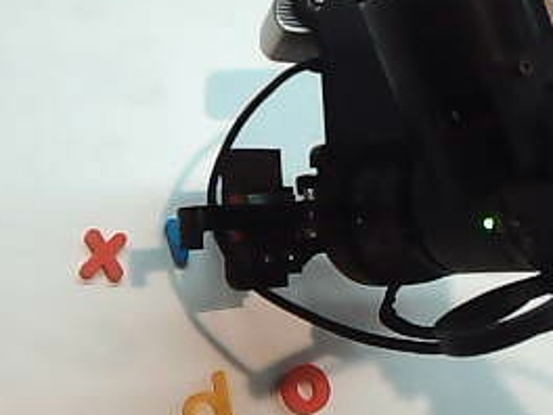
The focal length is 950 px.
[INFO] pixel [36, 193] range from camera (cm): 48.3
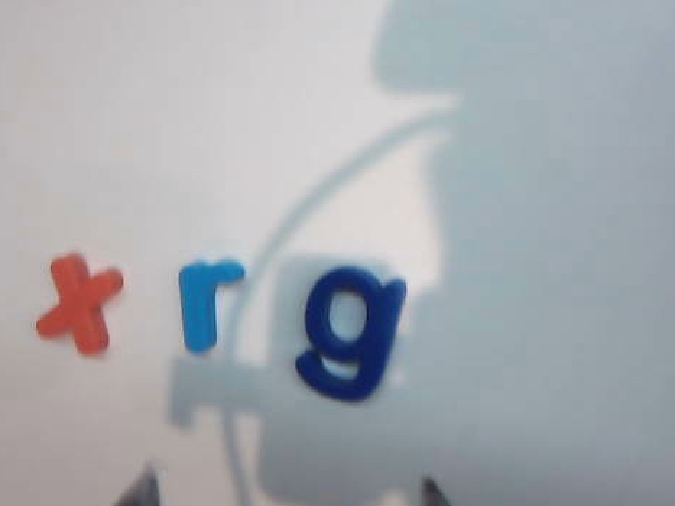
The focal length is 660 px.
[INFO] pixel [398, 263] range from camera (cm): 15.7
